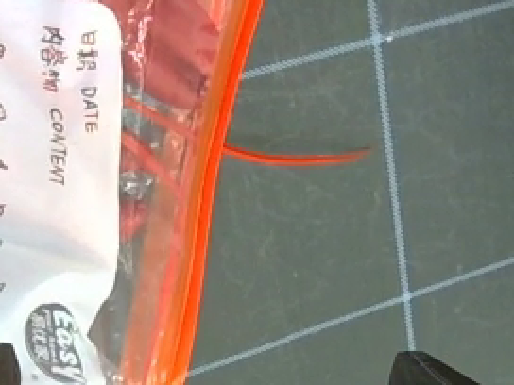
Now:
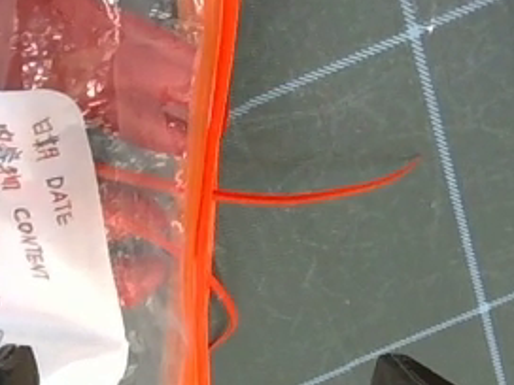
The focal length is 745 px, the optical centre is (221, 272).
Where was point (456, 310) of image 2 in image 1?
[384, 295]
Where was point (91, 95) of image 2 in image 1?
[131, 23]
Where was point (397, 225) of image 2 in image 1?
[345, 208]
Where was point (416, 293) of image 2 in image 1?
[353, 274]
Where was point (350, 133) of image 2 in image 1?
[317, 117]
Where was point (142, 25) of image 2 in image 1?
out of view
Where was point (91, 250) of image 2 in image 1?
[106, 162]
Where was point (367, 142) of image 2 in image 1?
[329, 128]
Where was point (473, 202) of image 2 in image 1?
[407, 197]
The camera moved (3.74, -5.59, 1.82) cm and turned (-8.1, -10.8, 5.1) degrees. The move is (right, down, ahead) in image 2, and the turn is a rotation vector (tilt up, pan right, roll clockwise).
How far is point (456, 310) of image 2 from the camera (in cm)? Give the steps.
In image 1: (384, 295)
Lens distortion: small
Without the rotation = (384, 295) rotated by (8.1, 10.8, -5.1) degrees = (538, 165)
Parallax in y = 165 − 310 = -145 px
Pixels from centre = 165 − 272 = -107 px
Depth = (focal length × move down − pixels from centre × move ahead) / parallax = (745 × (-5.59) − (-107) × 1.82) / (-145) = (-4164.55 − (-194.74)) / (-145) = -3969.81 / (-145) = 27.4 cm
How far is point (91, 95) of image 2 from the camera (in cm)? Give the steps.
In image 1: (131, 23)
Lens distortion: small
Without the rotation = (131, 23) rotated by (8.1, 10.8, -5.1) degrees = (243, -95)
Parallax in y = -95 − 95 = -190 px
Pixels from centre = -95 − 272 = -367 px
Depth = (focal length × move down − pixels from centre × move ahead) / parallax = (745 × (-5.59) − (-367) × 1.82) / (-190) = (-4164.55 − (-667.94)) / (-190) = -3496.61 / (-190) = 18.4 cm
